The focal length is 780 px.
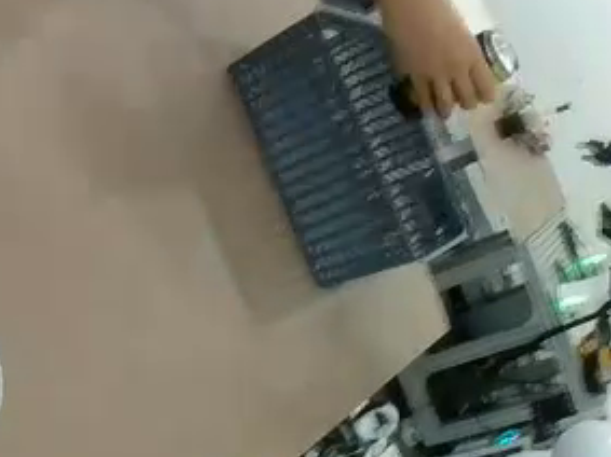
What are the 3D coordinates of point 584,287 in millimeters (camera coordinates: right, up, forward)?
(977, -194, 2634)

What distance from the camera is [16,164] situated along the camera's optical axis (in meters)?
0.554

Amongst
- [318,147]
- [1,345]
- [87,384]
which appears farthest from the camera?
[318,147]

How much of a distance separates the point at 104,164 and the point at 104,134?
0.031 meters

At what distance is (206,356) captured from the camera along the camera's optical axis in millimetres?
659

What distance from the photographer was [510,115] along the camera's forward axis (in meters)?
2.843

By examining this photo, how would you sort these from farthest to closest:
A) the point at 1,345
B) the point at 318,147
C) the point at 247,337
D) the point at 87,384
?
the point at 318,147
the point at 247,337
the point at 87,384
the point at 1,345

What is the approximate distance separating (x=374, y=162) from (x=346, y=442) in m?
0.401

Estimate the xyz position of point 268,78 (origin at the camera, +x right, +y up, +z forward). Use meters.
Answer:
(-0.040, 0.165, 0.851)

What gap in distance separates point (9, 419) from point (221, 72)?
19.79 inches

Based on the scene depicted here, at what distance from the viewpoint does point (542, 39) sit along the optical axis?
4142mm

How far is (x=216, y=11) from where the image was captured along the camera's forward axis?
0.907 m

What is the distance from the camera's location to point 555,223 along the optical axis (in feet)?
9.873

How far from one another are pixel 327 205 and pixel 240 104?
151mm

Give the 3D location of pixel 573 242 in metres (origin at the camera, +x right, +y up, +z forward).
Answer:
(1.140, -0.043, 3.222)

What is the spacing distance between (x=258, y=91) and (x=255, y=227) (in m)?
0.162

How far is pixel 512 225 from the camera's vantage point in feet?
8.062

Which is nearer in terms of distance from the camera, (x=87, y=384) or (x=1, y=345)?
(x=1, y=345)

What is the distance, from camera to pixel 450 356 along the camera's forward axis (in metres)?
2.709

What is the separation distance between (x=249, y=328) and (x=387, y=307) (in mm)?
318

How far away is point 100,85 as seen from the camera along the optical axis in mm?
669

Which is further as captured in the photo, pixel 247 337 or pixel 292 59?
pixel 292 59
